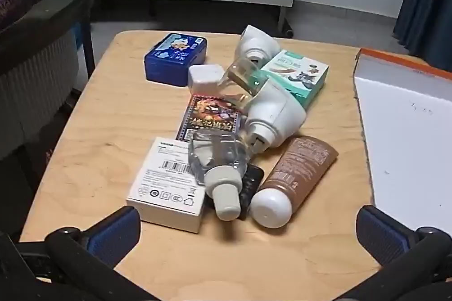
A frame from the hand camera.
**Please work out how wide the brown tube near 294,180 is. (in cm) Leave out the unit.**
3.7

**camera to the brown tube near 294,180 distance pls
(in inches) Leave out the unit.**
10.6

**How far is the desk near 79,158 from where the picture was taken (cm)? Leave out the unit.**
29.5

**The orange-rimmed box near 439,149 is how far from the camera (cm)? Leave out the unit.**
37.5

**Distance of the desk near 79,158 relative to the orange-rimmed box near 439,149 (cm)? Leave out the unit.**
41.1

